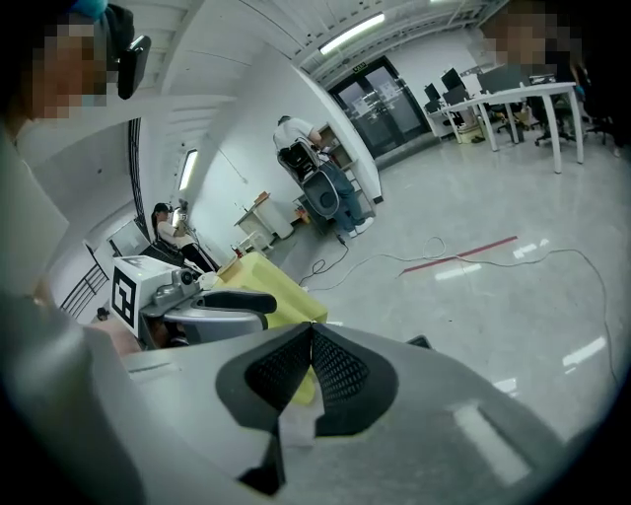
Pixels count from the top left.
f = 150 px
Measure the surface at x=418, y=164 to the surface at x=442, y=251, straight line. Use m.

2.50

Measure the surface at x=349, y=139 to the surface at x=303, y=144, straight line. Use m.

0.96

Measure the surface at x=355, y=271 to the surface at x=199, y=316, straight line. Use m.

1.25

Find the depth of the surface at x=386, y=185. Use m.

2.37

